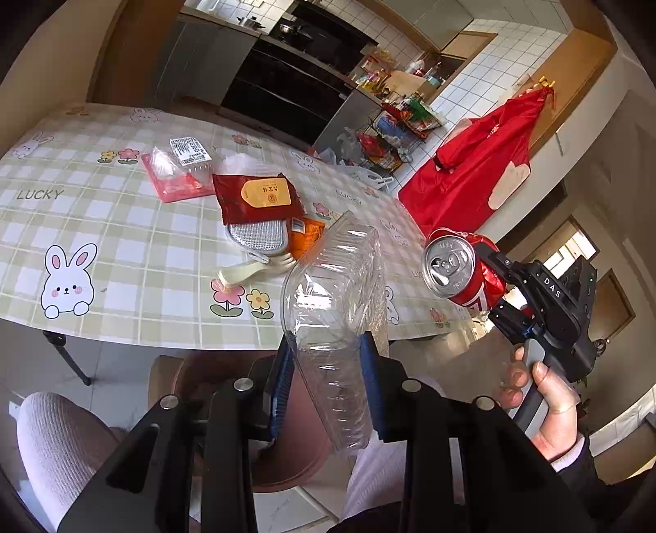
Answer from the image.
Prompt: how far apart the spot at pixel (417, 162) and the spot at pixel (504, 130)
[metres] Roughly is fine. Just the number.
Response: 0.83

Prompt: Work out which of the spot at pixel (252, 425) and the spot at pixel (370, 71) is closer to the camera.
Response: spot at pixel (252, 425)

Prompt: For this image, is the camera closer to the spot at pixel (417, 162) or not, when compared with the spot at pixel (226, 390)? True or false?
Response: false

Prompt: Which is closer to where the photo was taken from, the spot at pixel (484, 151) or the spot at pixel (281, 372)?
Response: spot at pixel (281, 372)

